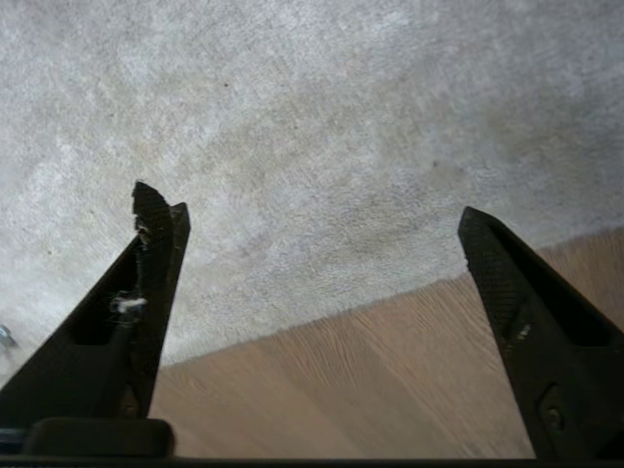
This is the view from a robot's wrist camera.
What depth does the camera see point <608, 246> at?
0.347 meters.
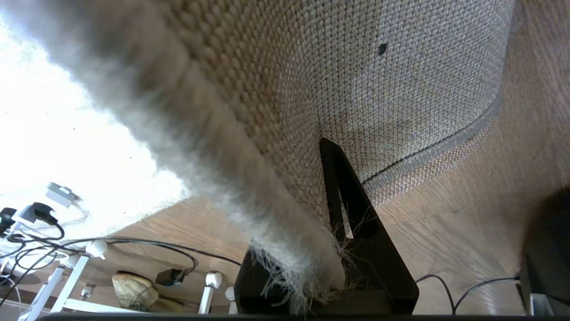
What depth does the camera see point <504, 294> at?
0.757 meters.
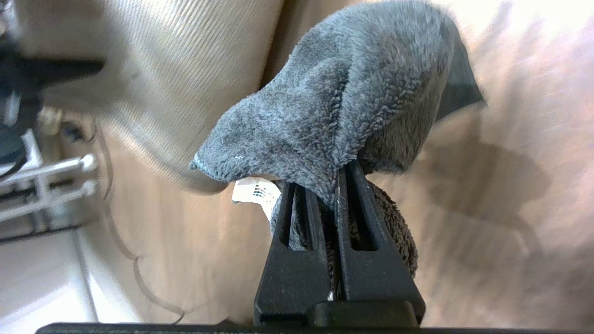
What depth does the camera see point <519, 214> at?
0.219 meters.
